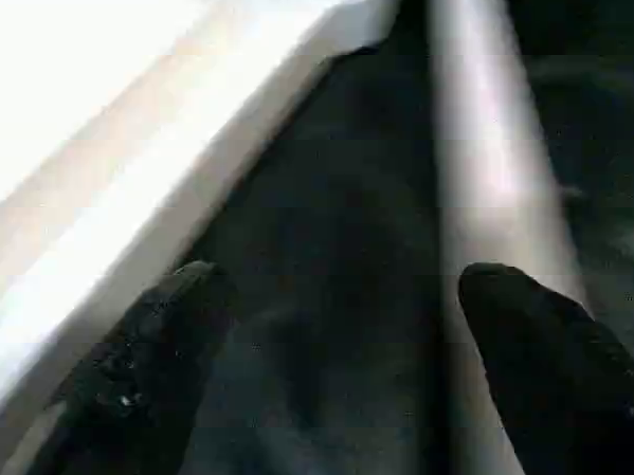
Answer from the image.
Estimate depth: the point at (289, 328). [metres]
Answer:
0.193 m
Estimate depth: the point at (431, 409). [metres]
Answer:
0.176 m
Estimate depth: the point at (306, 322). [metres]
Answer:
0.195 m
Estimate depth: the point at (369, 309). [metres]
Answer:
0.201 m
Estimate depth: the point at (572, 197). [metres]
Answer:
0.241 m
Estimate depth: the point at (548, 120). [metres]
Answer:
0.274 m
Where along the depth axis is the point at (579, 255), counting from the camera, in metres?
Answer:
0.222 m
Not the pixel distance, the real one: how far is the point at (548, 120) from the point at (572, 197), in metres?
Answer:
0.063 m
